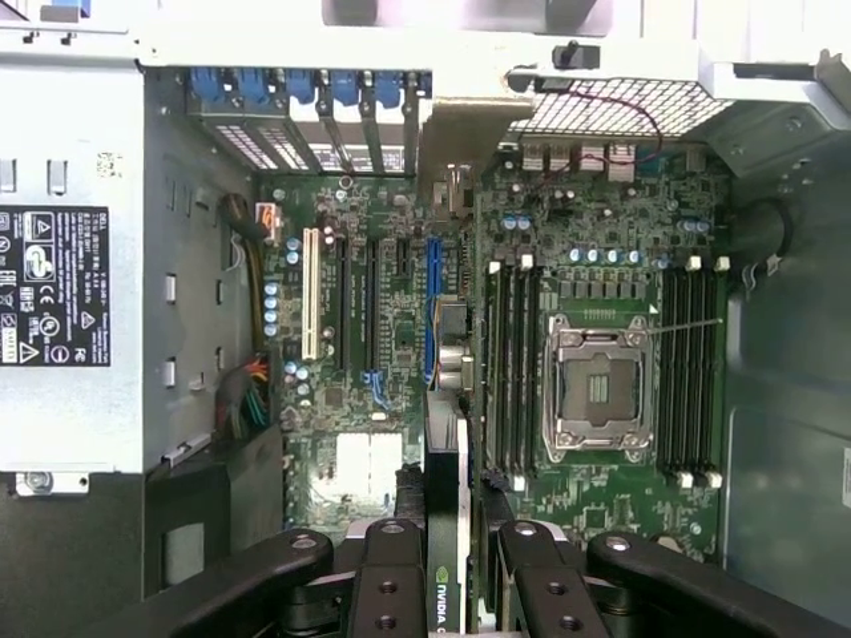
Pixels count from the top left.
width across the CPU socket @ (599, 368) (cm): 7.7
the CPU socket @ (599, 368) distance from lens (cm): 36.1
